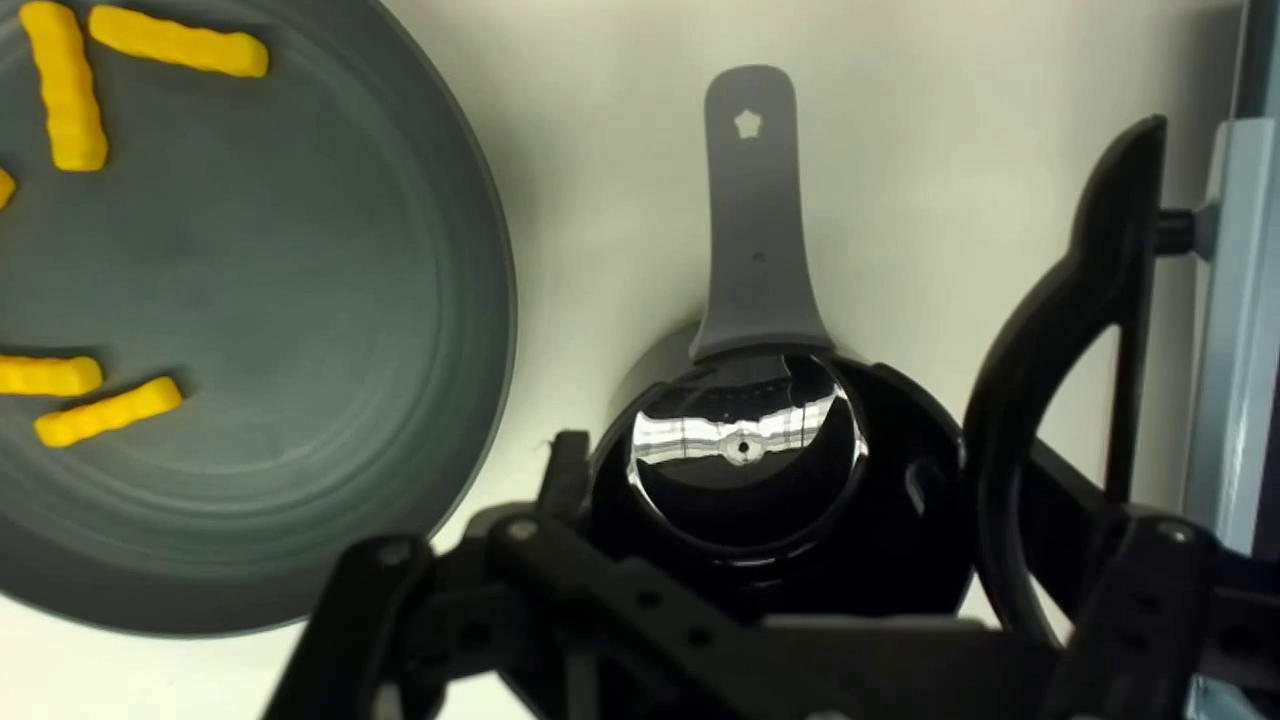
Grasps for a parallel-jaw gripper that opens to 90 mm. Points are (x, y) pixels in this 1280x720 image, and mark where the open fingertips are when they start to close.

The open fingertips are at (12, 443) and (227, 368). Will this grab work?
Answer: Yes

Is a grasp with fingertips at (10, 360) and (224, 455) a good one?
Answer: No

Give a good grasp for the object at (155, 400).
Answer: [[21, 441], [219, 375]]

